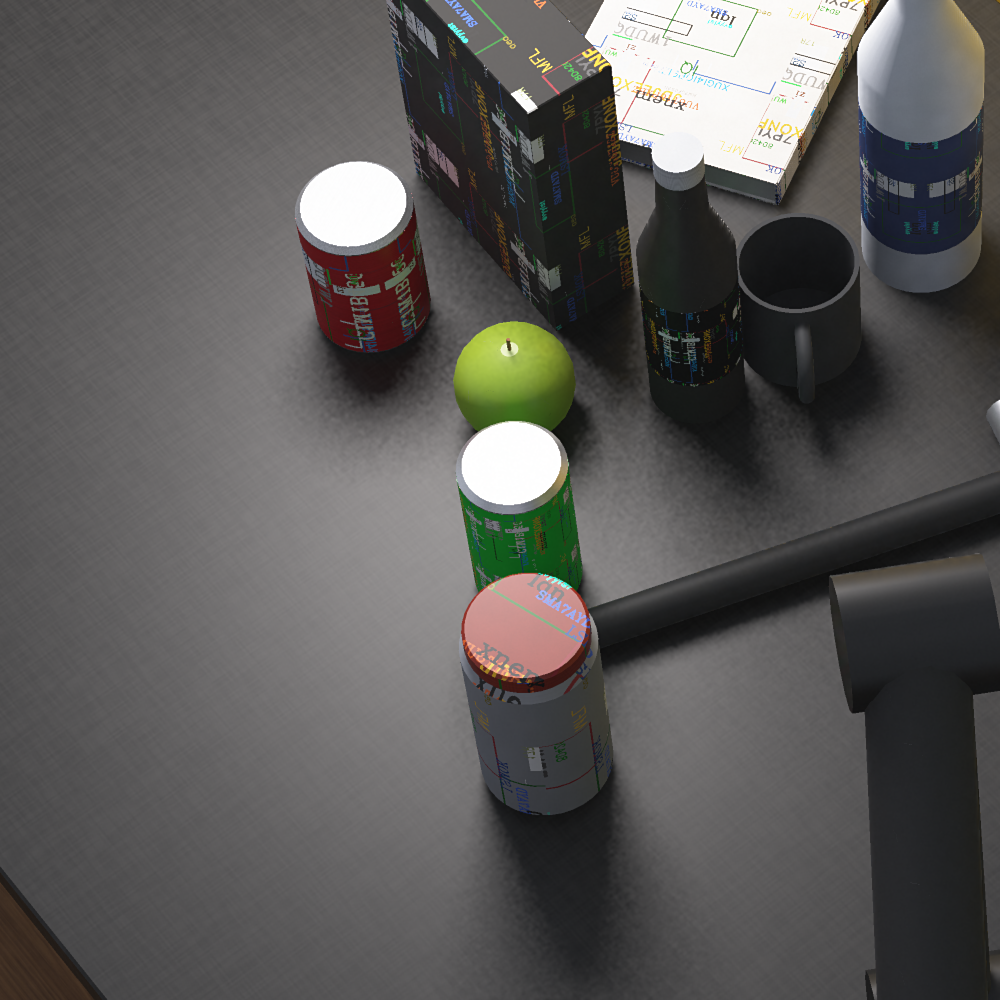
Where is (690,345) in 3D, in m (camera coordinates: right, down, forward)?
(0.115, -0.093, 2.337)

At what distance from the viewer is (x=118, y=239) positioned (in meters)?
2.530

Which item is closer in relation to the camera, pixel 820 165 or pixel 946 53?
pixel 946 53

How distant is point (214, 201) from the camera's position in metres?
2.540

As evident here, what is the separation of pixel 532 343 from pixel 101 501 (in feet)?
0.950

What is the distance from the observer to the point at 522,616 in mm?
2158

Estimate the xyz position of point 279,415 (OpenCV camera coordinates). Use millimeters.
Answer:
(-139, -53, 2439)

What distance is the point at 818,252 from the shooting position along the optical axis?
95.13 inches

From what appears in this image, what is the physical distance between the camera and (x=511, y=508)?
2.238 meters

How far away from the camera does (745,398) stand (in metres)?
2.413

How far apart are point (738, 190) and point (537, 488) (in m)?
0.352

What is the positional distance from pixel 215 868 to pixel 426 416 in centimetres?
33.8

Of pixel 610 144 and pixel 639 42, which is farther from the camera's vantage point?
pixel 639 42

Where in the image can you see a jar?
(536, 693)

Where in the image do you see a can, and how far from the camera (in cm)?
(363, 256), 237.2 cm

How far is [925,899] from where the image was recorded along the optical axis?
1.736 metres

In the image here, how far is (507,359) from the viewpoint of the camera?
2.361 m

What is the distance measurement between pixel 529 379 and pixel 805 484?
182mm

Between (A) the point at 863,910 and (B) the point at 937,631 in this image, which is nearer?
(B) the point at 937,631
